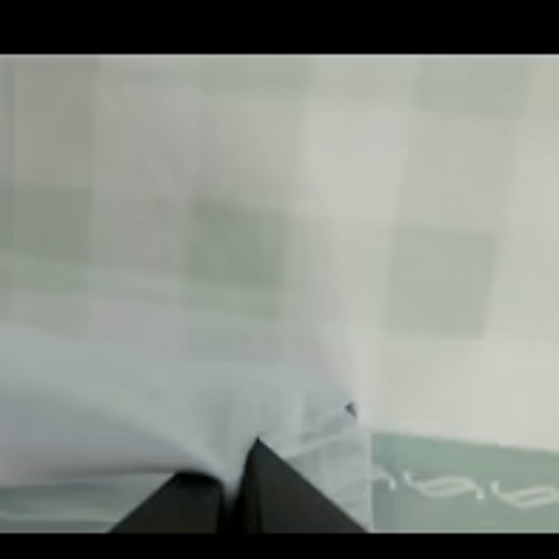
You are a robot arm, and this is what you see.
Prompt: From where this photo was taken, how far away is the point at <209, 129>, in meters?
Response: 0.255 meters.

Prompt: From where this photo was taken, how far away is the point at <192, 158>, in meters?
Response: 0.257 meters.

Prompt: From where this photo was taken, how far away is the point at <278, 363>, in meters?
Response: 0.264 meters.

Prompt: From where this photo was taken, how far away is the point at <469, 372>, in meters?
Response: 0.261 meters.

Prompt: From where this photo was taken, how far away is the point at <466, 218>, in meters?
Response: 0.257 meters.

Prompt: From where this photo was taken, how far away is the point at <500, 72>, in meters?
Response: 0.251 meters.

